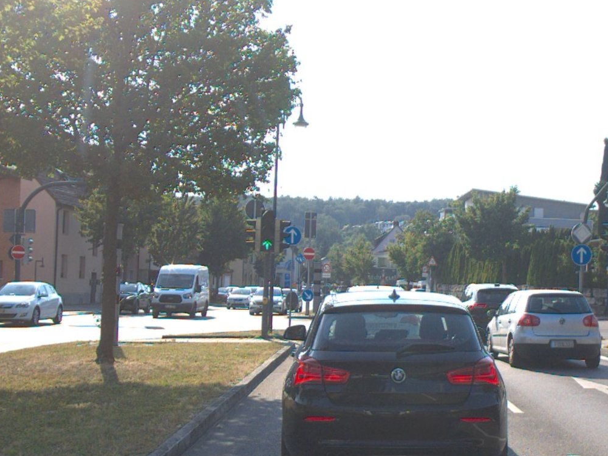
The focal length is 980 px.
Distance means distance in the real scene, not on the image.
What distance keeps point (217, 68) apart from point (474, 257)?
47.8 m

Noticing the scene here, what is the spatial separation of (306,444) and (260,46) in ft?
35.6

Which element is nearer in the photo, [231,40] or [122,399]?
[122,399]

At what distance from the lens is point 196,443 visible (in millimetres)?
9201

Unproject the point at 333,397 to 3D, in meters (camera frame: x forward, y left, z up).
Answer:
(6.86, -0.21, -1.14)

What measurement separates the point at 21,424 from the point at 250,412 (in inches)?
115

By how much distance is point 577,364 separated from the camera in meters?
19.1

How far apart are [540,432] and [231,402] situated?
3818 millimetres

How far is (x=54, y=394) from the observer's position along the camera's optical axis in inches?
487

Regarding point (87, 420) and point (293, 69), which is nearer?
point (87, 420)

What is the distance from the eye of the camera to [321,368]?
23.5 ft

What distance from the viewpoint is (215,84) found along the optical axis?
624 inches

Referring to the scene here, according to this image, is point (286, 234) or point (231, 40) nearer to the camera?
point (231, 40)

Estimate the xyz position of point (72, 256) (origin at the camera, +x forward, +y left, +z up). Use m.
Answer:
(64.00, 14.78, -1.76)

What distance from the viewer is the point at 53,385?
525 inches

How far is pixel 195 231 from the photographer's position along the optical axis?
76.7 meters

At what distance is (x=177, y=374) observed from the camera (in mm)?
15016

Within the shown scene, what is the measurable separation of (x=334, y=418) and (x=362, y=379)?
0.33 m

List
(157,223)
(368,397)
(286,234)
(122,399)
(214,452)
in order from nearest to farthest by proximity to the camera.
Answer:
(368,397) → (214,452) → (122,399) → (286,234) → (157,223)

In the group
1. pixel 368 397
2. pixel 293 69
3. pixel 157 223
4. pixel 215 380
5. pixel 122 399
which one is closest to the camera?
pixel 368 397

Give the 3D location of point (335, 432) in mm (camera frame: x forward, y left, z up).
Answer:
(6801, -218, -1363)

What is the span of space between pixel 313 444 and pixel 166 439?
227cm

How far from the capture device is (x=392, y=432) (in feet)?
22.2
